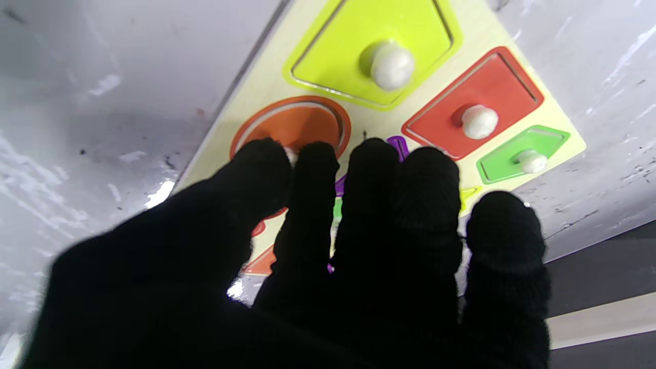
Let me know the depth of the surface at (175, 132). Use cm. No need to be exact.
roughly 11cm
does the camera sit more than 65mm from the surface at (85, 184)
yes
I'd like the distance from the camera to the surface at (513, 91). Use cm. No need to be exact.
roughly 12cm
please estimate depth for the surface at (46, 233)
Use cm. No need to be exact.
roughly 15cm
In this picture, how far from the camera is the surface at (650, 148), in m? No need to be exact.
roughly 0.19m
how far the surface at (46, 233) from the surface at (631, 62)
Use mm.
roughly 296mm
